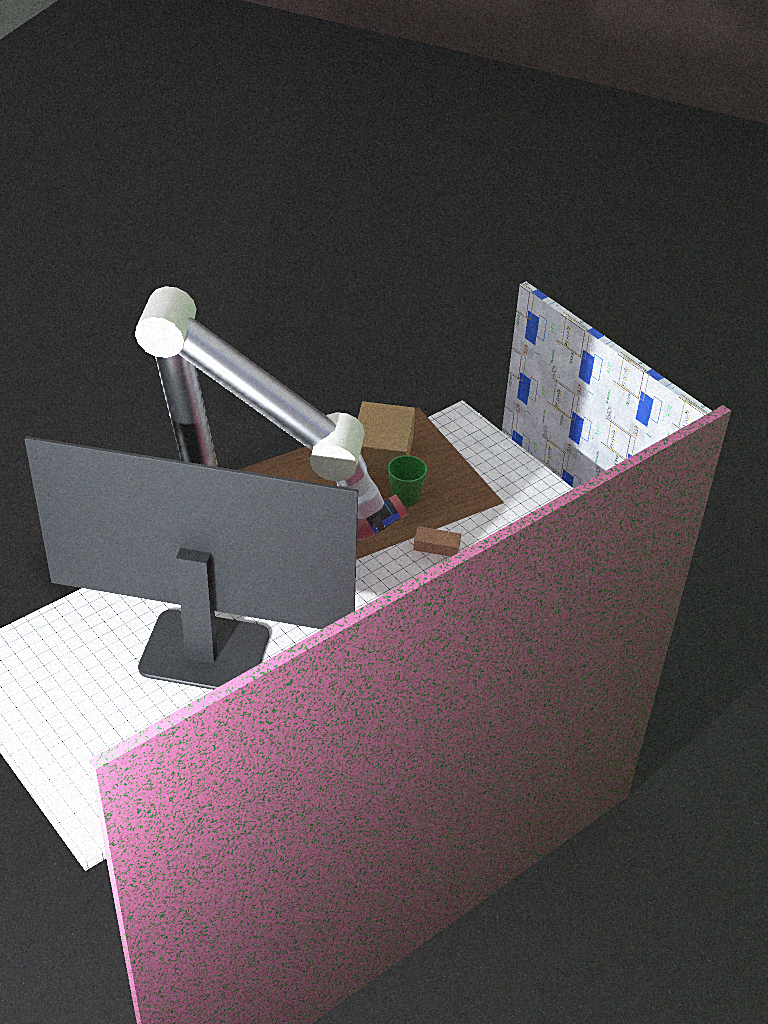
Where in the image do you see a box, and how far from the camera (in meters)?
[385,435], 3.011 meters

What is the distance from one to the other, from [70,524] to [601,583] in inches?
38.43

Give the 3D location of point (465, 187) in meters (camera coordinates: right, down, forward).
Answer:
(0.310, -1.236, 5.384)

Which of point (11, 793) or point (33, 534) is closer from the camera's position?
point (11, 793)

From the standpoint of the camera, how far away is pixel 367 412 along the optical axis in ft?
10.050

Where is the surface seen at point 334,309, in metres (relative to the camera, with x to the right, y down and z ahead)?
(-0.168, -0.686, 4.790)

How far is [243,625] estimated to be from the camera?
8.897 ft

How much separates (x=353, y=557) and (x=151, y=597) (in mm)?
421

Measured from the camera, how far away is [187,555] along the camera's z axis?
8.091 feet

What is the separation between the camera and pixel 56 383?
4456mm

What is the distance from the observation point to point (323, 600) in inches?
98.45

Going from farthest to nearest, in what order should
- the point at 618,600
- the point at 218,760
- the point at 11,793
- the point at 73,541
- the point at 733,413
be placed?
the point at 733,413 > the point at 11,793 > the point at 618,600 > the point at 73,541 > the point at 218,760

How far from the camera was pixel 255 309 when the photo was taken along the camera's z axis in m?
4.775

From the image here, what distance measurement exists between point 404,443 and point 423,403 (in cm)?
146.9

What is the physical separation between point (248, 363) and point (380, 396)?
210.9 centimetres

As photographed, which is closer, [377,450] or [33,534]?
[377,450]

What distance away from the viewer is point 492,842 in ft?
9.934

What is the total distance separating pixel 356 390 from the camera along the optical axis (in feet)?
14.707
